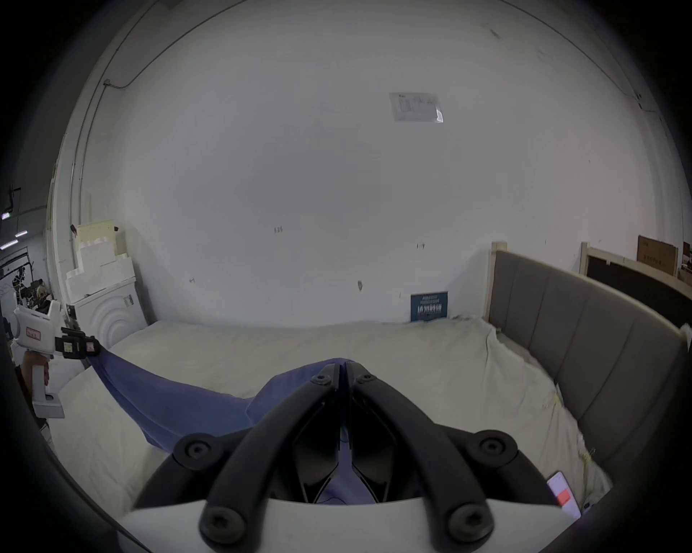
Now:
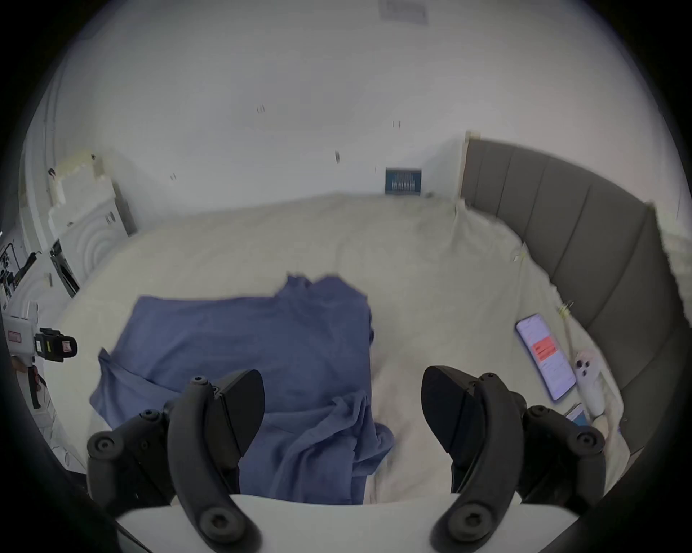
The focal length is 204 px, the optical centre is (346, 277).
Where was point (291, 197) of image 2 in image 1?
[311, 325]
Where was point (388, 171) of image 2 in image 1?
[413, 296]
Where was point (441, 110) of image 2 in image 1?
[464, 221]
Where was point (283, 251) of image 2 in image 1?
hidden
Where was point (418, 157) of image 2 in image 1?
[442, 279]
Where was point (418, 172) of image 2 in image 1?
[444, 294]
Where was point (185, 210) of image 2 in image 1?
[203, 317]
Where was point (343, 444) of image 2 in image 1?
out of view
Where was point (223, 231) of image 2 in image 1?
[241, 371]
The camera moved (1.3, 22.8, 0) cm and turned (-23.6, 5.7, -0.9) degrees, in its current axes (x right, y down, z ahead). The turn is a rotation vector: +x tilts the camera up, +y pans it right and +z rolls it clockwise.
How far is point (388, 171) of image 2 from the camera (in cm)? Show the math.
In image 1: (413, 296)
Lens distortion: too large to triangulate
Depth by eye ≈ 87.2 cm
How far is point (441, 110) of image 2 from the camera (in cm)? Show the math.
In image 1: (464, 221)
Lens distortion: too large to triangulate
Depth by eye ≈ 66.3 cm
